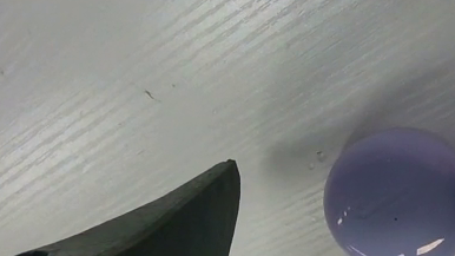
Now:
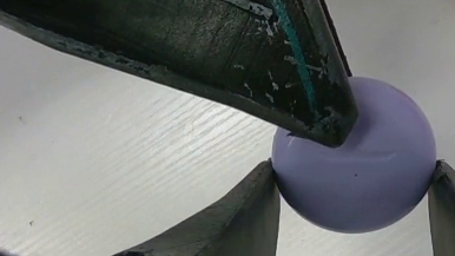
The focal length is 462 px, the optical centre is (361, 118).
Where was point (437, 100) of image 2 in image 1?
out of view
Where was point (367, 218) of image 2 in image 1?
moved
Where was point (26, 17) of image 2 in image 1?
moved
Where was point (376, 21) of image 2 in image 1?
out of view
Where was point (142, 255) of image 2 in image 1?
on the gripper
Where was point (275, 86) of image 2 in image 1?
moved
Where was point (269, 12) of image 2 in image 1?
moved
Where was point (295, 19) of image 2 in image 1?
moved
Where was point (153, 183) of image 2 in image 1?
out of view
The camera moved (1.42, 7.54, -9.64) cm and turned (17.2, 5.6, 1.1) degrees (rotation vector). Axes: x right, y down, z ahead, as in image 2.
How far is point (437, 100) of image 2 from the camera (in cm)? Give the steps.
In image 1: out of view, so can't triangulate
Depth: about 24.2 cm
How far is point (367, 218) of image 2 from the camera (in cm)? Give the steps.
In image 1: it moved, so can't triangulate
Depth: about 13.4 cm
